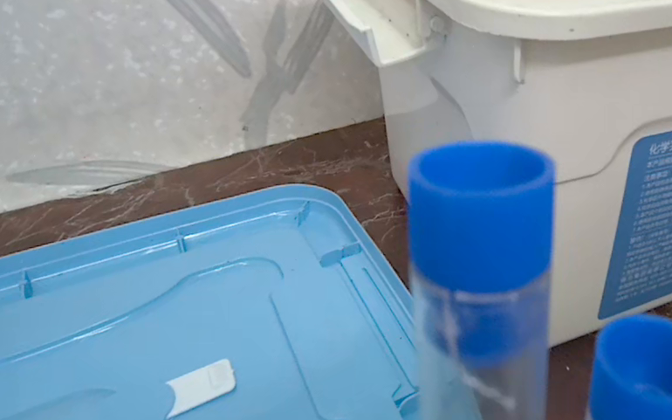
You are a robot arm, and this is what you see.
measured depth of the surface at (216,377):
30.0 centimetres
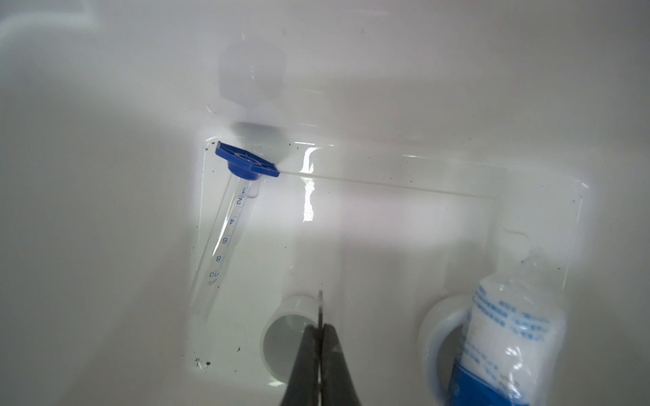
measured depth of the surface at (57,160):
9.0 centimetres
